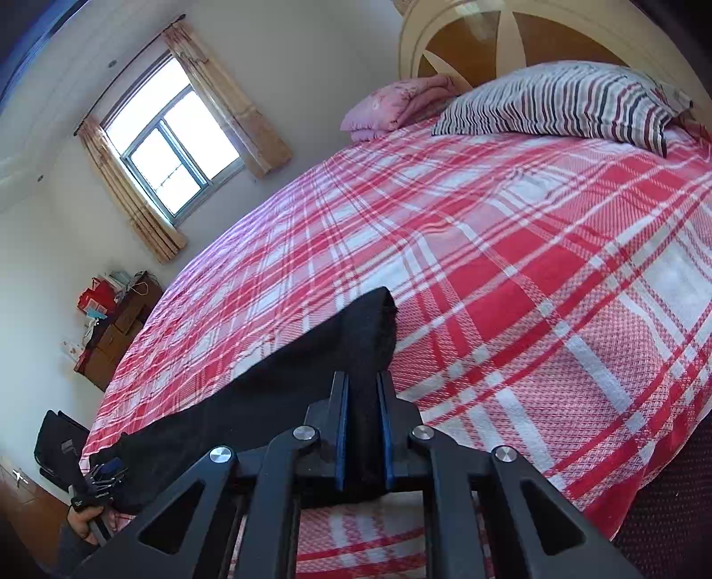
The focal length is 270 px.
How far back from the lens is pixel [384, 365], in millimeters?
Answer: ~148mm
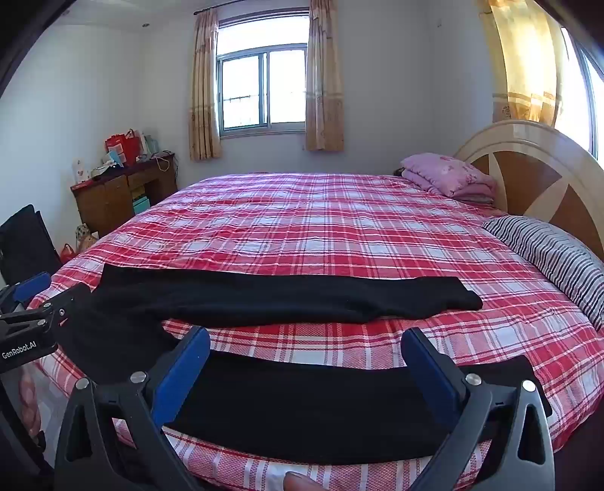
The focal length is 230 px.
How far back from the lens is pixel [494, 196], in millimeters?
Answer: ~957mm
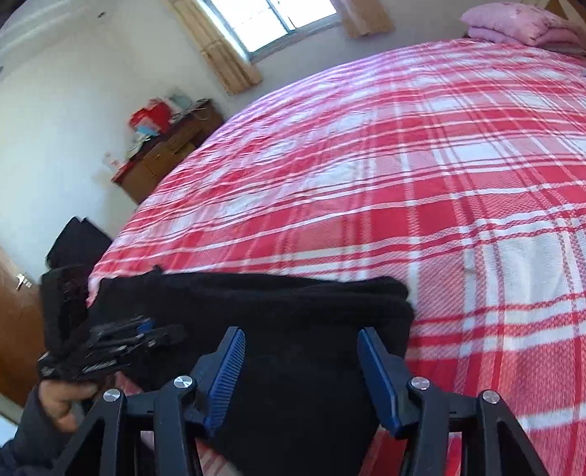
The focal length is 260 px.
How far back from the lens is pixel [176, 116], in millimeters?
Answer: ~2245mm
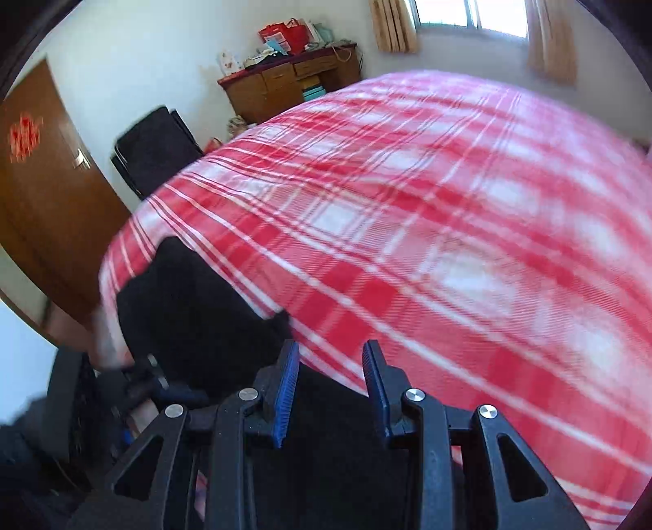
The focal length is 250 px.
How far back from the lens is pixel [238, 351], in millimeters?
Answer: ~209mm
